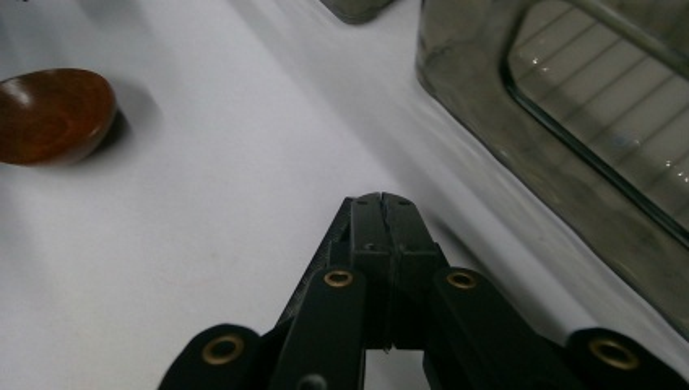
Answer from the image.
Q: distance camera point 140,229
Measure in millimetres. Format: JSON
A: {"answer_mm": 123}
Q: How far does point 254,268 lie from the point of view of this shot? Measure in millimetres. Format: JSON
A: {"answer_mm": 114}
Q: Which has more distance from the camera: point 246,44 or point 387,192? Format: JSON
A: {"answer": "point 246,44"}
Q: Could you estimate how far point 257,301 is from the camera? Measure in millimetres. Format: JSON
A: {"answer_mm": 110}
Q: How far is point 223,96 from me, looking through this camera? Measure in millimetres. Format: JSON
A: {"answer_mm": 137}
